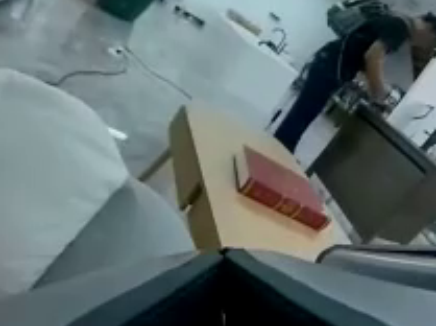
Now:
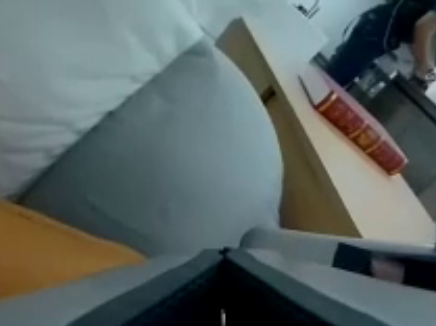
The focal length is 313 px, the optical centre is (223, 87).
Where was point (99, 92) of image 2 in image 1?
[60, 235]
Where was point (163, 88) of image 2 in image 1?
[101, 223]
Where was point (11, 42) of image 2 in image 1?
[2, 217]
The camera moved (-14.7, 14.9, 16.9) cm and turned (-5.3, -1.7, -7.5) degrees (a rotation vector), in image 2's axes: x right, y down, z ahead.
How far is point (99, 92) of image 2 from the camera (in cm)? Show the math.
Match in image 1: (60, 235)
Lens distortion: too large to triangulate
Estimated depth ≈ 29.6 cm
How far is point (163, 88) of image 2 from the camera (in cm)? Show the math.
Match in image 1: (101, 223)
Lens distortion: too large to triangulate
Estimated depth ≈ 33.8 cm
